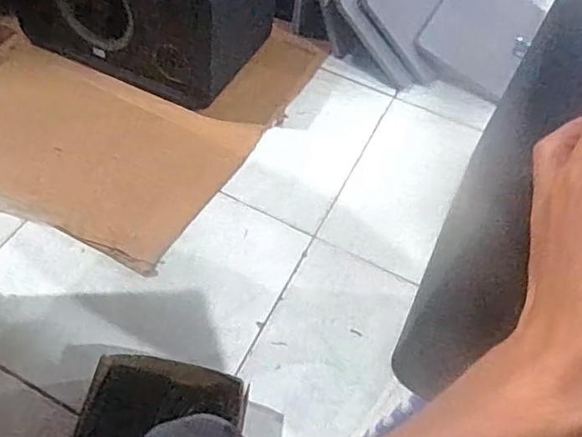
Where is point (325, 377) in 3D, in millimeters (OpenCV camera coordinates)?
(46, 213, 797)

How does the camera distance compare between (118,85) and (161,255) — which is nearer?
(161,255)

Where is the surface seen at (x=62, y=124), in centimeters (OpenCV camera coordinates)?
(-40.2, -16.5, 99.2)

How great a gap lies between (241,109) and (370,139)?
0.245 meters

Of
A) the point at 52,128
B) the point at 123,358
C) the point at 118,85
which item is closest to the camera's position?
the point at 123,358

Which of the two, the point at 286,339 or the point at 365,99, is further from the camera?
the point at 365,99

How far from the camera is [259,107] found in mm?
1070

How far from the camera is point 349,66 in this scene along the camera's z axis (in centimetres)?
119.9

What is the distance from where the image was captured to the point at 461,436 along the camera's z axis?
0.733ft

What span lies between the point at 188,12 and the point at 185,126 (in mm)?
208

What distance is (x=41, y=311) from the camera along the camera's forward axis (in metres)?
0.770

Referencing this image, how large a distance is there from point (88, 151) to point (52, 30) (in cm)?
32.0

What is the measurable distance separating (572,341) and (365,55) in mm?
1045

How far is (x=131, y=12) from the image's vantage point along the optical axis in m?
0.979

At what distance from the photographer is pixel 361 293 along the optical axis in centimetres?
86.9

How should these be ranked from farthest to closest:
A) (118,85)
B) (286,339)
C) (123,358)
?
(118,85)
(286,339)
(123,358)

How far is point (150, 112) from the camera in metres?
1.041

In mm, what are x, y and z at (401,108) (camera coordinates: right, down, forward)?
(213, -212, 1113)

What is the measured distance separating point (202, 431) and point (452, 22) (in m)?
1.062

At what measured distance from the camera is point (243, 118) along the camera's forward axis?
1.052 metres

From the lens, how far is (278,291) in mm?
863

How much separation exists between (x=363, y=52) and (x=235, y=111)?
316mm

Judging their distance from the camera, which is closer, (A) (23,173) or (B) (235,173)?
(A) (23,173)
